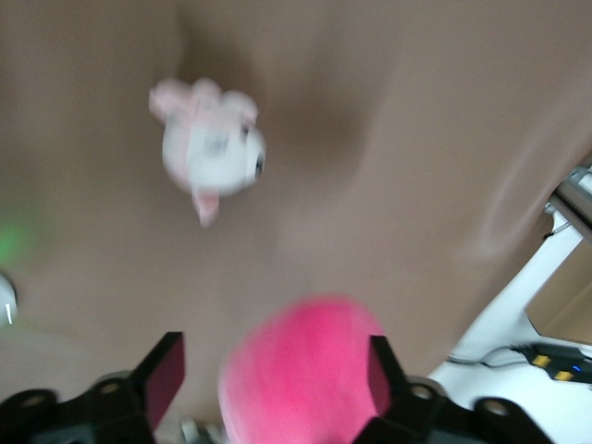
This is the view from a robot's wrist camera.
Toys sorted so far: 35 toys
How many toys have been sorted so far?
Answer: 35 toys
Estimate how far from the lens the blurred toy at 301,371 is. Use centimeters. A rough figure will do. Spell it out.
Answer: Nineteen centimetres
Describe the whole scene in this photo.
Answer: A dark two-fingered gripper reaches in from the bottom edge, with a bright pink, fuzzy-looking object near its fingers. Beyond it, a small pale pink-and-white toy lies on a brownish surface, and the view is blurry. On the right are a white structure, a cable and a dark device with yellow marks.
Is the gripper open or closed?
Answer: Open
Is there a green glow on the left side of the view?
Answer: Yes, there is.
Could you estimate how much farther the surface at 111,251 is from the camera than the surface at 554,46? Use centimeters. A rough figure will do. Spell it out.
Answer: Twenty-five centimetres
